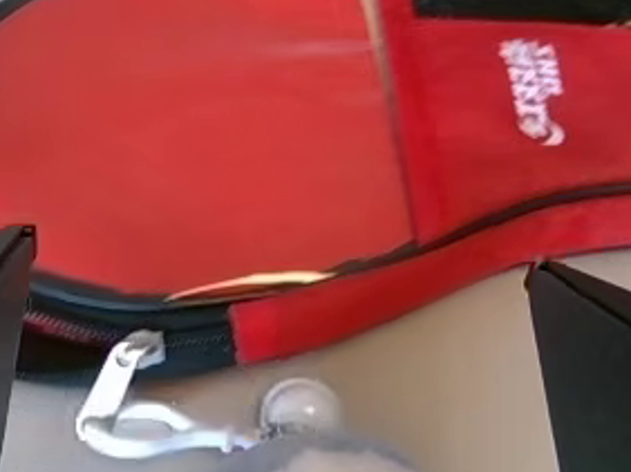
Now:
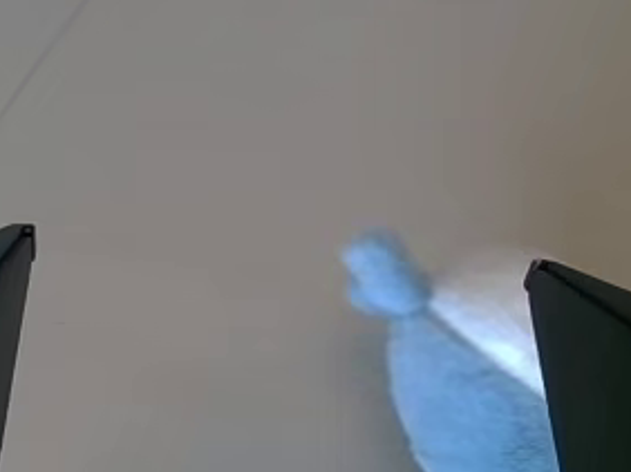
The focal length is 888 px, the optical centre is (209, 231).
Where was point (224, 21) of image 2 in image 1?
out of view
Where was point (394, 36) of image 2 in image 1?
out of view
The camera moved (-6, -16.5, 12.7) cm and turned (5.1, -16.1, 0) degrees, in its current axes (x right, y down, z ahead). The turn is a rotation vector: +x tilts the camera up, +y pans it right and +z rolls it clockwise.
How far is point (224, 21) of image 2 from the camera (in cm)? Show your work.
Match in image 1: out of view, so can't triangulate
Estimated depth ≈ 41.4 cm
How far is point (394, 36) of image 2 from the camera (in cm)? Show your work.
Match in image 1: out of view, so can't triangulate
Estimated depth ≈ 37.3 cm
